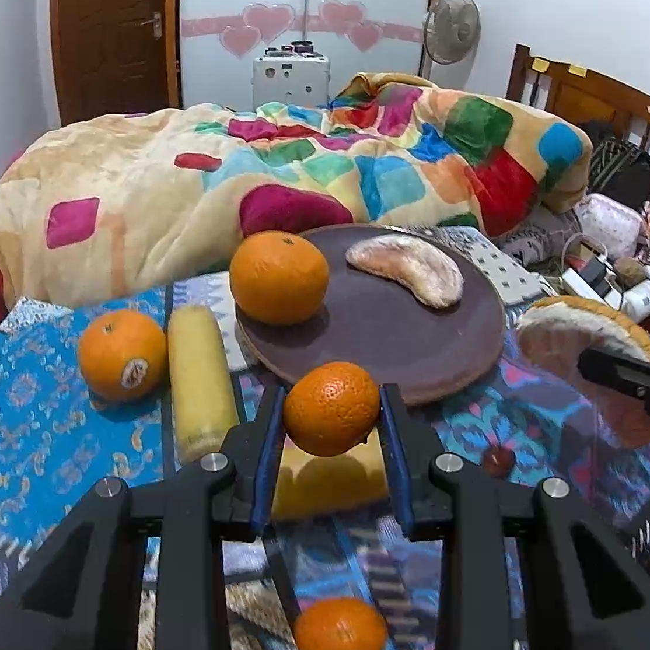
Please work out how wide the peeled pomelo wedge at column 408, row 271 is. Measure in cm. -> My estimate is 4.2 centimetres.
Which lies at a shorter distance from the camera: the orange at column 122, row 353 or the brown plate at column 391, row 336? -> The closer one is the orange.
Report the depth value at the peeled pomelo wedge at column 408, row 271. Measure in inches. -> 11.2 inches.
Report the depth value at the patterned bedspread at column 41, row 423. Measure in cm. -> Around 17.5 centimetres.
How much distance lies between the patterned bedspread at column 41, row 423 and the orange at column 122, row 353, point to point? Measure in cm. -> About 9.6 centimetres.
